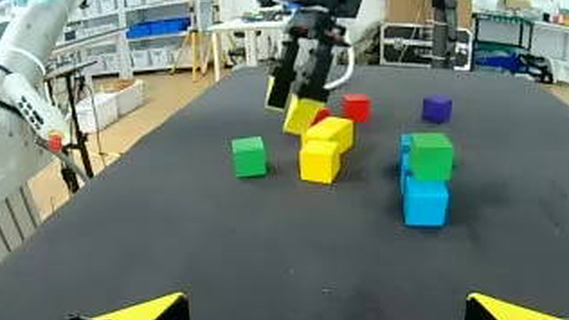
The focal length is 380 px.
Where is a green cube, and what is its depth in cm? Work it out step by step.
Location: (431, 151)
Edges: (432, 133), (432, 180)
Span in the image = 180 − 133 = 47 px
Actual span ≈ 3.7 cm
Distance = focal length × actual span ÷ span in the image = 380 × 3.7 ÷ 47 = 29.9 cm
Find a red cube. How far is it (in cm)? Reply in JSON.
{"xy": [355, 106], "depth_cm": 50.4}
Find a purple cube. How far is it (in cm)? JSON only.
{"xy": [434, 106], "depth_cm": 50.5}
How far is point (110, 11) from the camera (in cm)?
411.1
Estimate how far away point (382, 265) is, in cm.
25.3
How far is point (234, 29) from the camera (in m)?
2.210
